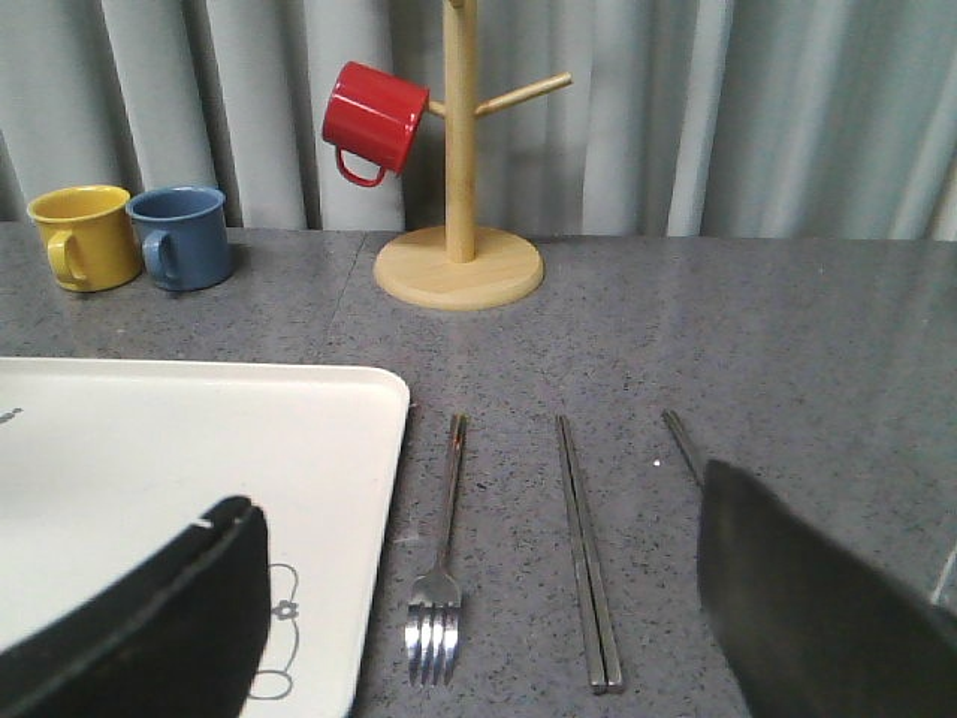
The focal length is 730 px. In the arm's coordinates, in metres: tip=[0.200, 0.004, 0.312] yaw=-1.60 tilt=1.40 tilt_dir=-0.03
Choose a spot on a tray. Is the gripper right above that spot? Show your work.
Tray: at (117, 449)
Spot straight below the gripper: below the picture
Error right in the picture ≈ -0.222 m
Error up in the picture ≈ 0.259 m
Picture right, in the arm's axes = (cos(yaw), sin(yaw)) = (cos(-1.60), sin(-1.60)) = (-0.029, -1.000)
Picture up, in the arm's axes = (-sin(yaw), cos(yaw)) = (1.000, -0.029)
Move = error right × picture right + error up × picture up = -0.222 × (-0.029, -1.000) + 0.259 × (1.000, -0.029) = (0.265, 0.214) m
Goal = tip + move = (0.200, 0.004) + (0.265, 0.214) = (0.465, 0.218) m
Distance to move = √(0.265² + 0.214²) = 0.341 m
Lined up (within 0.02 m)? 0.341 ≥ 0.02, so no
